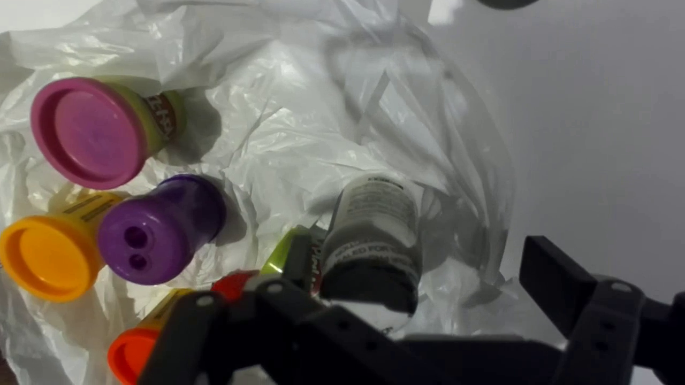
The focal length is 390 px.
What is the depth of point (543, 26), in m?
0.183
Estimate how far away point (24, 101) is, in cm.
20.2
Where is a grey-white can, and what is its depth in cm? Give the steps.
Location: (374, 219)
Edges: (322, 251), (420, 253)
Size in the image = √((420 − 322)² + (253 − 251)²) = 98 px
Physical size ≈ 4.1 cm
Depth = focal length × physical size / size in the image = 390 × 4.1 / 98 = 16.3 cm
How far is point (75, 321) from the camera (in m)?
0.249
